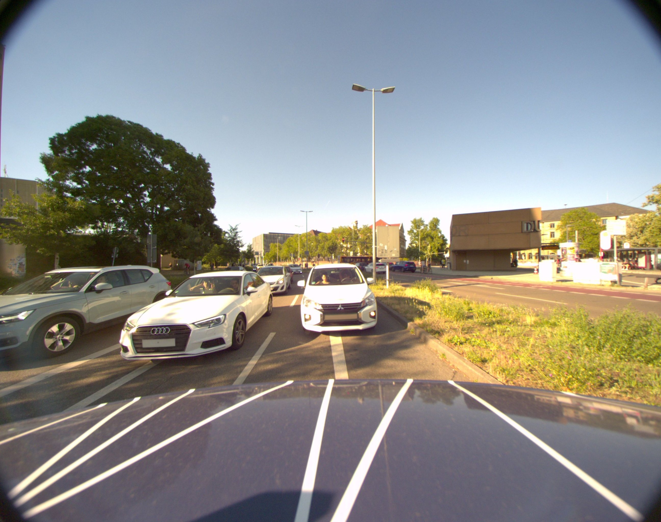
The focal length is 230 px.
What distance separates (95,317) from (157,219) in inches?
1064

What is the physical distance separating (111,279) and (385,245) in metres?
10.3

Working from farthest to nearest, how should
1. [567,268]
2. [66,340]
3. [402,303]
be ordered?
1. [567,268]
2. [402,303]
3. [66,340]

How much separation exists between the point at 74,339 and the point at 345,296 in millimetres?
5362

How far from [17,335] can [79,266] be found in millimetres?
35132

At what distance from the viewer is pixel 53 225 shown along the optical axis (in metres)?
9.17

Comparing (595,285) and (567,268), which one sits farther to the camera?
(567,268)

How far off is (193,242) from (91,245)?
9409 mm

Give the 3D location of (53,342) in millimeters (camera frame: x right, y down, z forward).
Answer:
(-4949, 1410, 4127)

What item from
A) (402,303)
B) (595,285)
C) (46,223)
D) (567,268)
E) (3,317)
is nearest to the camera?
(3,317)

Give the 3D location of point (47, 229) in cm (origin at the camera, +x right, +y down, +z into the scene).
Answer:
(-1127, -135, 920)

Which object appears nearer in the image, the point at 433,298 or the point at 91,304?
the point at 91,304

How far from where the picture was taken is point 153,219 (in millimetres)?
27796

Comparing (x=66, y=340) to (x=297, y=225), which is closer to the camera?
(x=66, y=340)

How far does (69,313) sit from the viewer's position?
14.5ft

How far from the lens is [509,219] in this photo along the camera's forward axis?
2804cm

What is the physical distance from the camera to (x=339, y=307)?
4.61 metres

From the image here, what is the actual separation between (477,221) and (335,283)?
29.3 meters

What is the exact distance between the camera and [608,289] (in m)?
11.3

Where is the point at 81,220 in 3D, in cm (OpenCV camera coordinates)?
(-1061, -182, 983)

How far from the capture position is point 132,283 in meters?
6.58

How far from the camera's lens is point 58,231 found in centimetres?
930

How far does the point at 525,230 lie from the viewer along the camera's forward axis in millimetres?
30775
